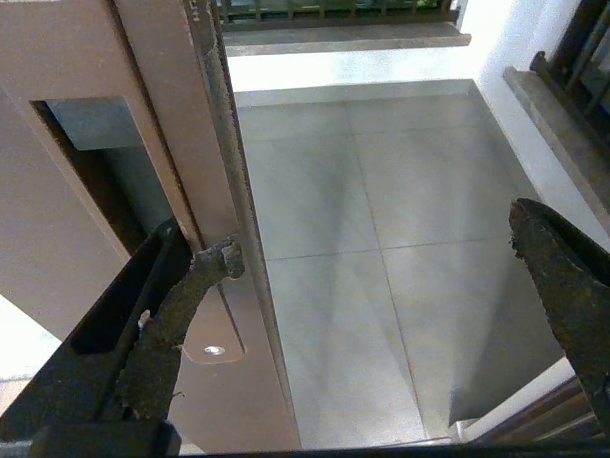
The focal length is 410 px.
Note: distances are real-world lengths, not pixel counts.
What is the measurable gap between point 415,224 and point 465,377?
1.393 feet

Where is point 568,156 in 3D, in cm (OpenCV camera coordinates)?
(64.5, -17.6, 96.1)

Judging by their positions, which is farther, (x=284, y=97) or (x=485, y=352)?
(x=284, y=97)

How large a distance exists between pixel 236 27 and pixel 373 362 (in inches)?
42.99

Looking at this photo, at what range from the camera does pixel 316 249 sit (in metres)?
1.124

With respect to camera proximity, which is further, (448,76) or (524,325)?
(448,76)

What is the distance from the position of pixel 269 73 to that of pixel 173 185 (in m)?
1.381

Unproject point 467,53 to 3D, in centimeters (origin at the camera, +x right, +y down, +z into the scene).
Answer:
(55.2, -59.1, 135.2)

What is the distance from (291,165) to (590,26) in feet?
2.873

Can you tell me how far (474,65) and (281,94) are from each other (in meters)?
0.680

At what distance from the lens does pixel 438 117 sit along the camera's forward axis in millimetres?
1370

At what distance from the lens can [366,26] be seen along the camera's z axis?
133.0cm

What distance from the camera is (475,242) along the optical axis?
111.5cm

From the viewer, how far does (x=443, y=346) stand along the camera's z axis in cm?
97.3

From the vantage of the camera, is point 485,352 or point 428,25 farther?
point 428,25

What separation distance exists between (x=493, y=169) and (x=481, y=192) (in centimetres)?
10.6

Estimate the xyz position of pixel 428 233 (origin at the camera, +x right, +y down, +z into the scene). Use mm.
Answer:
(349, 14, 1136)

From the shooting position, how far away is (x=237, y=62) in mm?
1351

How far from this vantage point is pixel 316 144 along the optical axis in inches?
52.11

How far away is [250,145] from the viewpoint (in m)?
1.333

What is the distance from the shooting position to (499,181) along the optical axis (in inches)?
48.13
